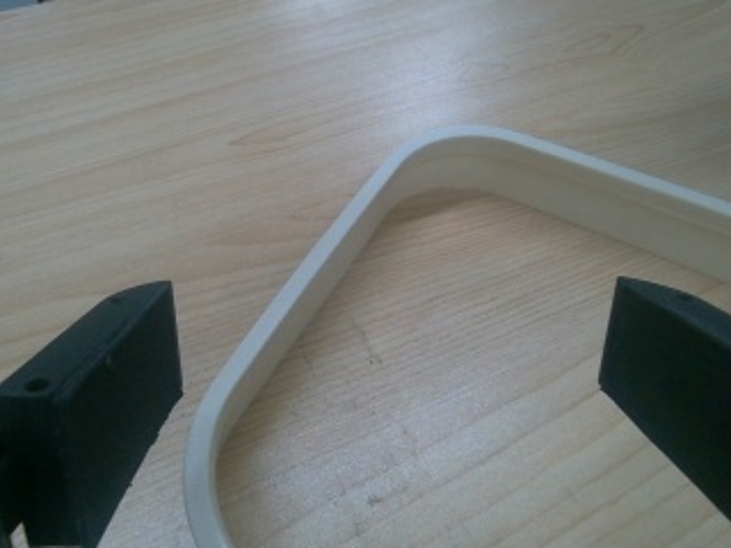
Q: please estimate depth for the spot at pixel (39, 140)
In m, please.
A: 0.223
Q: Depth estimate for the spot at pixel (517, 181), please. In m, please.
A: 0.205
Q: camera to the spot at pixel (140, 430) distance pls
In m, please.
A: 0.080
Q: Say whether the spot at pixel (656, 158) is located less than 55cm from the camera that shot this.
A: yes
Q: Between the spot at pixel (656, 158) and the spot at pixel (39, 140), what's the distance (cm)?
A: 28.7
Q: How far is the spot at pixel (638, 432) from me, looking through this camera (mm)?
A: 159
